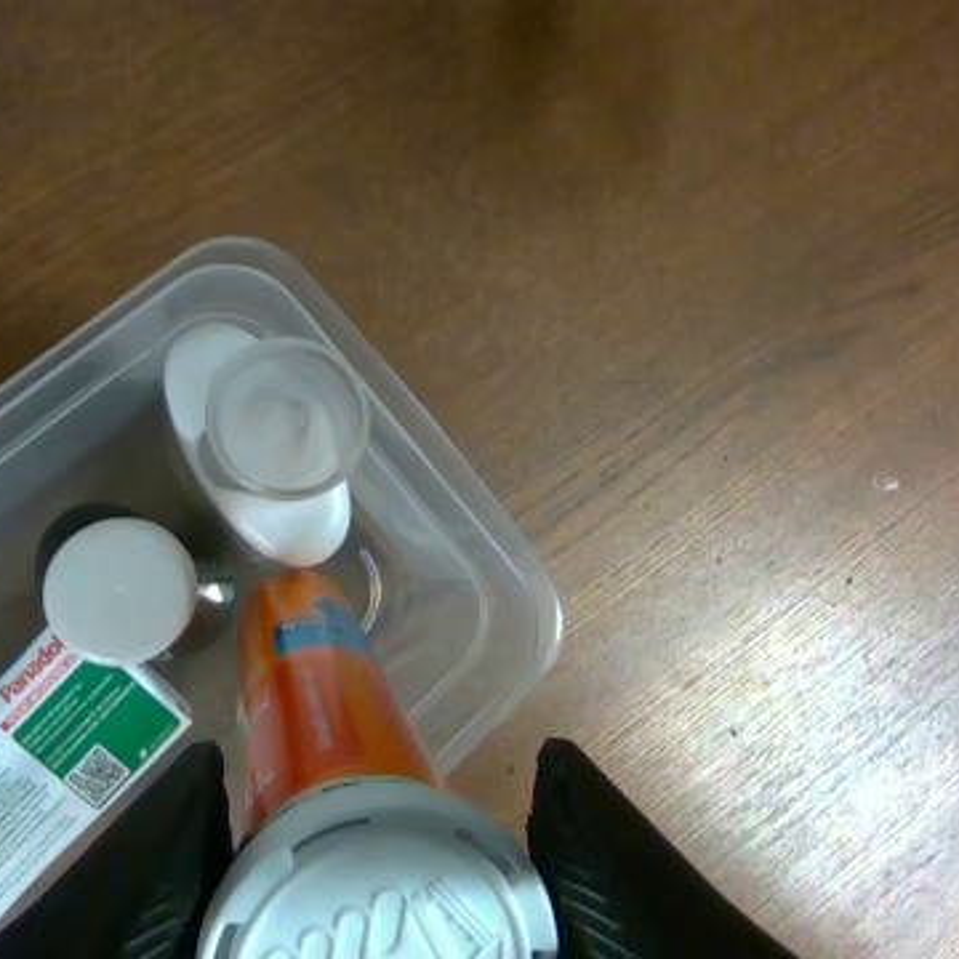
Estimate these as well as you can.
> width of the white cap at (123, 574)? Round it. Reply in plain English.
The width of the white cap at (123, 574) is 1 inch.
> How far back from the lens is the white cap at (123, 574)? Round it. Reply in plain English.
The camera is separated from the white cap at (123, 574) by 7 inches.
